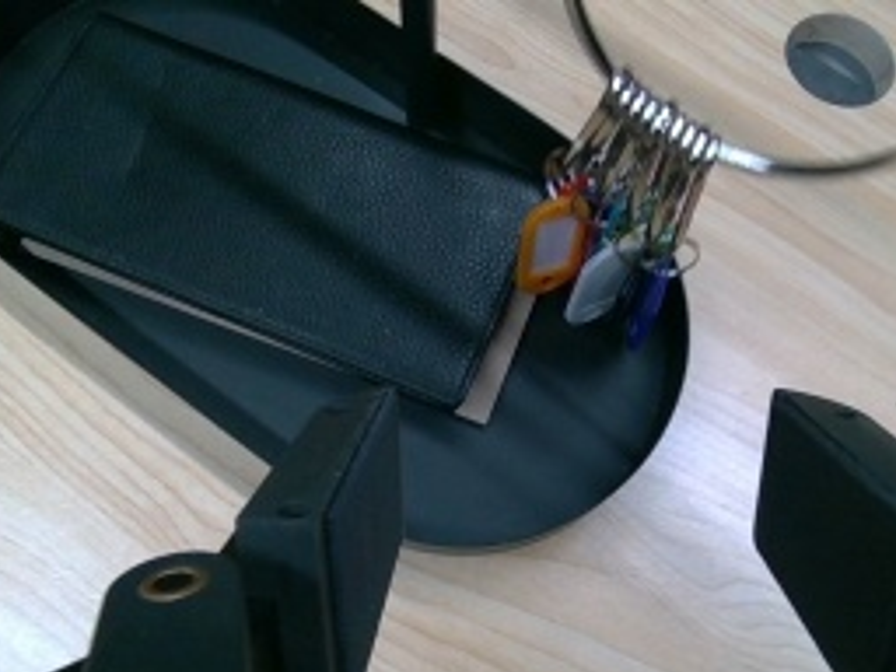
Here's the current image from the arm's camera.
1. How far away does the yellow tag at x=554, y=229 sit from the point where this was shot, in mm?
about 252 millimetres
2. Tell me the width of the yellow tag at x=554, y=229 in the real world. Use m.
about 0.020 metres
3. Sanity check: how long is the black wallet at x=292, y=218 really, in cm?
about 18.2 centimetres
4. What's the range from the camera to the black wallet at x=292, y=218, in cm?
about 26.4 centimetres
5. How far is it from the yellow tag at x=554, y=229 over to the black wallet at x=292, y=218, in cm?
about 9.2 centimetres
